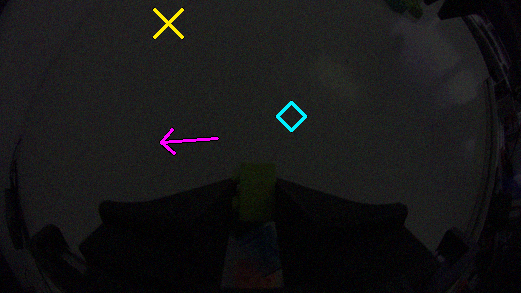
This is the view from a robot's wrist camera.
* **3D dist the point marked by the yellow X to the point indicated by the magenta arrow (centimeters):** 16.2
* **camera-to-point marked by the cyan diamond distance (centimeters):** 15.7
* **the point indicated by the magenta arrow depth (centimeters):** 15.8
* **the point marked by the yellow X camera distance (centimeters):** 19.7
